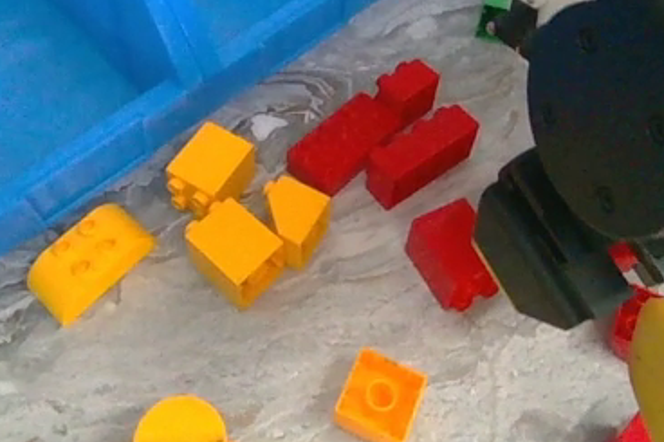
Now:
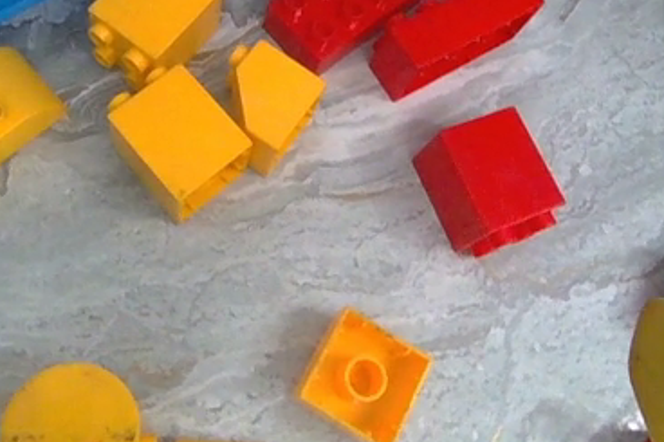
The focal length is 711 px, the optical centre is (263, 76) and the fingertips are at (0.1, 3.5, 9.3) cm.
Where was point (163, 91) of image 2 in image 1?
[219, 214]
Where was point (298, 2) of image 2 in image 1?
[307, 148]
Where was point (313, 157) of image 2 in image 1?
[331, 255]
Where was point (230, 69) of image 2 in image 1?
[264, 198]
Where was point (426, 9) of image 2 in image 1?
[396, 140]
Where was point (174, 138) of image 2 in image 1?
[230, 244]
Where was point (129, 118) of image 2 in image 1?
[199, 234]
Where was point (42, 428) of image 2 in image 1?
[160, 438]
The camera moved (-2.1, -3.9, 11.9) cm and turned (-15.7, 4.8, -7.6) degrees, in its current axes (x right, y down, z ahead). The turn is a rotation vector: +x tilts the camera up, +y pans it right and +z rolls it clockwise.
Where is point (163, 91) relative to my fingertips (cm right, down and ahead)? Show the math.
Same point in image 1: (219, 214)
Lens distortion: small
Corrected for the turn = (219, 214) rotated by (15.7, -4.8, 7.6) degrees = (155, 7)
Shift in y = 7 - 91 = -84 px
Pixels from centre = 7 - 76 = -69 px
Depth = (focal length * move down - pixels from centre * move ahead) / shift = (711 * (-3.9) - (-69) * 11.9) / (-84) = (-2772.9 - (-821.1)) / (-84) = -1951.8 / (-84) = 23.2 cm
Right of the camera = (x - centre x) * depth / focal length = (163 - 263) * 23.2 / 711 = -3.3 cm
Down from the camera = (y - centre y) * depth / focal length = (91 - 76) * 23.2 / 711 = 0.5 cm
From the fingertips = (right, down, depth) - fingertips = (-3.3, 0.5, 23.2) - (0.1, 3.5, 9.3) = (-3.4, -3.0, 13.9) cm
If I closed now, would that point be between the fingertips? no
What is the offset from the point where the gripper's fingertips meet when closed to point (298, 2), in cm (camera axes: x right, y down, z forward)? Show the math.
Same point in image 1: (307, 148)
Lens distortion: small
Corrected for the turn = (307, 148) rotated by (15.7, -4.8, 7.6) degrees = (250, -47)
Shift in y = -47 - 2 = -49 px
Pixels from centre = -47 - 76 = -123 px
Depth = (focal length * move down - pixels from centre * move ahead) / shift = (711 * (-3.9) - (-123) * 11.9) / (-49) = (-2772.9 - (-1463.7)) / (-49) = -1309.2 / (-49) = 26.7 cm
Right of the camera = (x - centre x) * depth / focal length = (298 - 263) * 26.7 / 711 = 1.3 cm
Down from the camera = (y - centre y) * depth / focal length = (2 - 76) * 26.7 / 711 = -2.8 cm
From the fingertips = (right, down, depth) - fingertips = (1.3, -2.8, 26.7) - (0.1, 3.5, 9.3) = (1.2, -6.3, 17.4) cm
If I closed now, would that point be between the fingertips? no
